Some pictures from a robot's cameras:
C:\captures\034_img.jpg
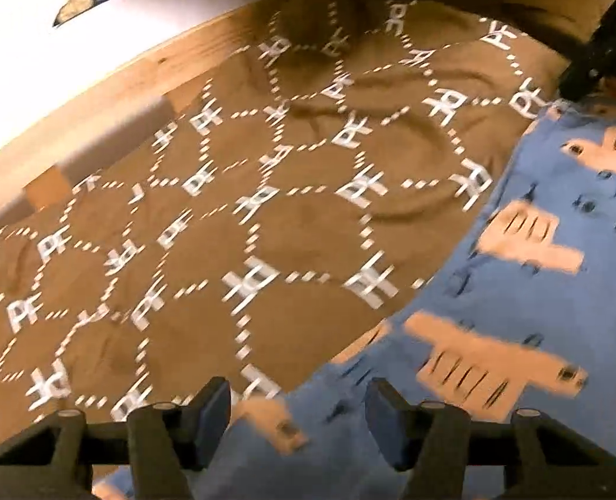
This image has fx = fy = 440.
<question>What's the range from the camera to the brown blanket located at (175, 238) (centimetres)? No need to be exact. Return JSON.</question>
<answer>{"estimate_cm": 34}</answer>
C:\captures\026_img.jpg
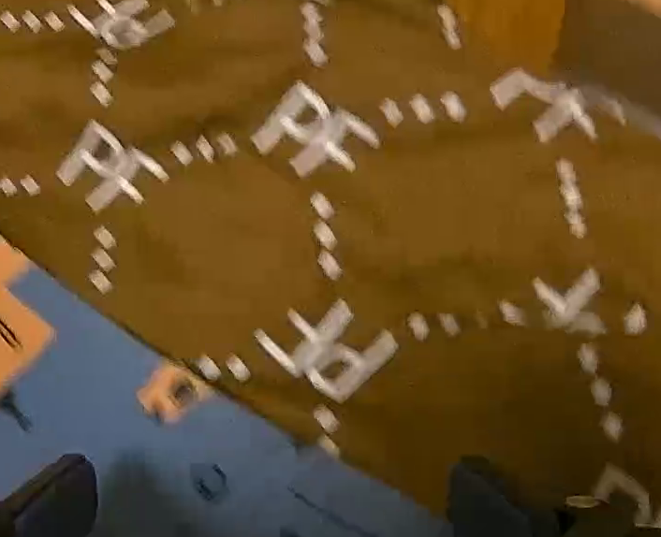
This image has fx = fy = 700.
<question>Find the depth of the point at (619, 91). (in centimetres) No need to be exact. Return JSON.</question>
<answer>{"estimate_cm": 20}</answer>
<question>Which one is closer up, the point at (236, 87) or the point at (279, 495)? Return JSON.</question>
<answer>{"estimate": "point at (279, 495)"}</answer>
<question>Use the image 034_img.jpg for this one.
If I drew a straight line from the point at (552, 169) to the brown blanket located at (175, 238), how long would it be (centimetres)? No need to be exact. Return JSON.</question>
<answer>{"estimate_cm": 29}</answer>
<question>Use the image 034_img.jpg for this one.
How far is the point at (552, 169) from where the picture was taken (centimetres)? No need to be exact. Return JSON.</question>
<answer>{"estimate_cm": 26}</answer>
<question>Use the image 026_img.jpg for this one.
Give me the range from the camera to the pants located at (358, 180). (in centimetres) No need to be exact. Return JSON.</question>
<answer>{"estimate_cm": 21}</answer>
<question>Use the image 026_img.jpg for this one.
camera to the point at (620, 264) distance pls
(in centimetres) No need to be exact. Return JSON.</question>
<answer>{"estimate_cm": 17}</answer>
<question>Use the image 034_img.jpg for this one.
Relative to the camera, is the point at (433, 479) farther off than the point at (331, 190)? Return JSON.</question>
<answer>{"estimate": false}</answer>
